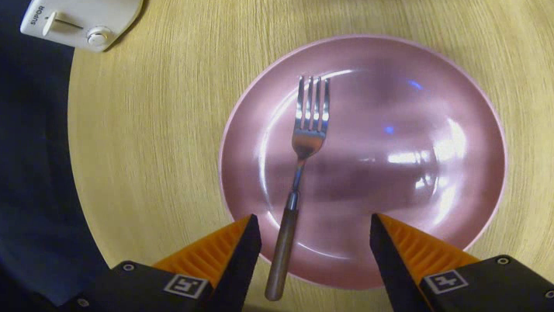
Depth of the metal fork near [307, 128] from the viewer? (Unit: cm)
18.5
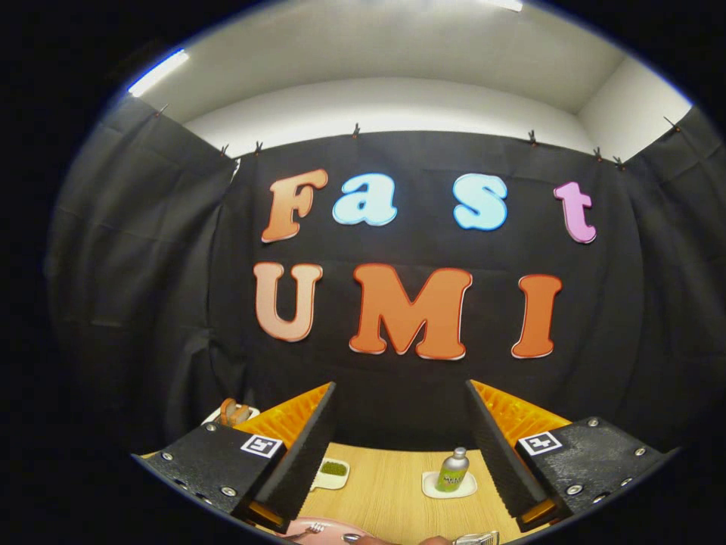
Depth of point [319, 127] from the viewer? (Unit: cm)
107.1
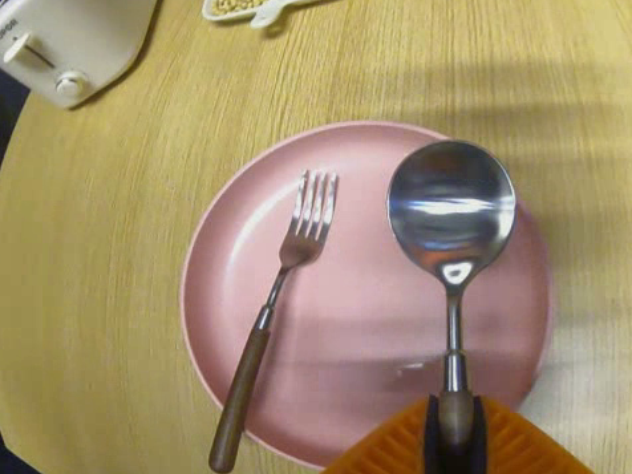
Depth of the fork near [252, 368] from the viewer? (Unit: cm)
21.6
